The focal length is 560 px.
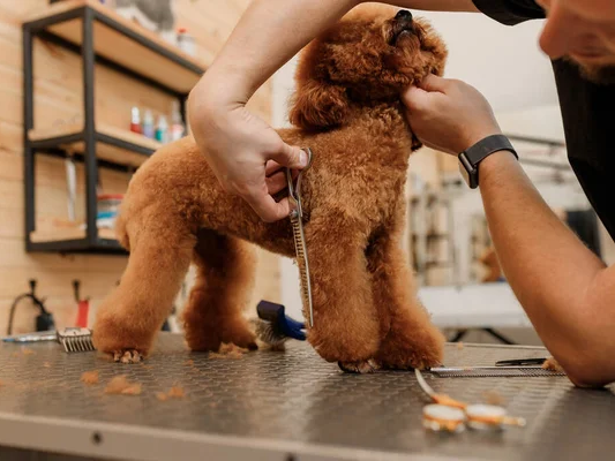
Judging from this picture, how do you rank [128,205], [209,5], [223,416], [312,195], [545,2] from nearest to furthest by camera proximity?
[223,416], [545,2], [312,195], [128,205], [209,5]

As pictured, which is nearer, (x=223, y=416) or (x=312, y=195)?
(x=223, y=416)

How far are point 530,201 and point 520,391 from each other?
213 millimetres

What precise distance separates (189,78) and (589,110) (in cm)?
173

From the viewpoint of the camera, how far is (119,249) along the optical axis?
1778 mm

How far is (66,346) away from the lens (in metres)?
1.09

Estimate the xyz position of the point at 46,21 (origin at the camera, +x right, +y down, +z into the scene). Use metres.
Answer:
(-0.75, -0.60, 1.62)

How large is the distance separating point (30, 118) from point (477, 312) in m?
2.00

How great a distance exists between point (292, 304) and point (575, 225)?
1.49 metres

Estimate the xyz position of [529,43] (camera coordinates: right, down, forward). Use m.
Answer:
(1.19, -1.01, 3.04)

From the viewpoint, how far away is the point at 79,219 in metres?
1.77

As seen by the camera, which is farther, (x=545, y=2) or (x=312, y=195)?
(x=312, y=195)

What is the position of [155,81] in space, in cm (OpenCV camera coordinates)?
(-59, -58, 218)

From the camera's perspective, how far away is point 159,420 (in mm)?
478

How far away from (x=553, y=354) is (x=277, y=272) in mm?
2593

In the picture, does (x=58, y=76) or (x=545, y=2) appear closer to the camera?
(x=545, y=2)

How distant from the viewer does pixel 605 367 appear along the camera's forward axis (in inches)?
21.8

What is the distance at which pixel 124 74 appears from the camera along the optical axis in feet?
6.64

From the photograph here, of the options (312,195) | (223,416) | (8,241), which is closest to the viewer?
(223,416)

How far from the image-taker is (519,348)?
3.52 ft

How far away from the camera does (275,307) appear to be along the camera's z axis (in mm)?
1074

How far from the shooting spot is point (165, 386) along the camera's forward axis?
0.66 metres

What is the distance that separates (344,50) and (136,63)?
4.78 ft
